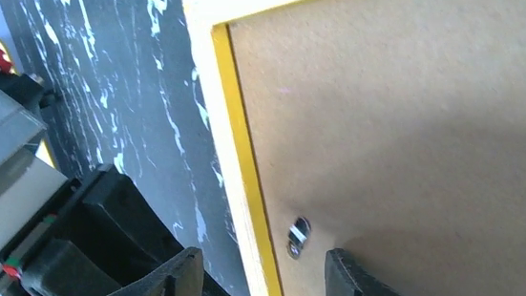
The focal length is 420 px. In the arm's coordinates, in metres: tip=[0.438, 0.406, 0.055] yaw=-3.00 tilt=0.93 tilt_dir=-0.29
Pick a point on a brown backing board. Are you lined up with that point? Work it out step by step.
Brown backing board: pixel (466, 98)
Spot straight below the gripper: (303, 236)
Gap right in the picture ≈ 0.050 m
Gap up in the picture ≈ 0.064 m
Picture right, in the arm's axes = (cos(yaw), sin(yaw)) = (cos(-3.00), sin(-3.00)) = (-0.990, -0.141)
Picture up, in the arm's axes = (-sin(yaw), cos(yaw)) = (0.141, -0.990)
Move = gap right × picture right + gap up × picture up = 0.050 × (-0.990, -0.141) + 0.064 × (0.141, -0.990) = (-0.040, -0.070) m
Target = tip + move = (0.438, 0.406) + (-0.040, -0.070) = (0.398, 0.336) m
Length of the move = √((-0.040)² + (-0.070)²) = 0.081 m
Lined up (within 0.02 m)? 0.081 ≥ 0.02, so no
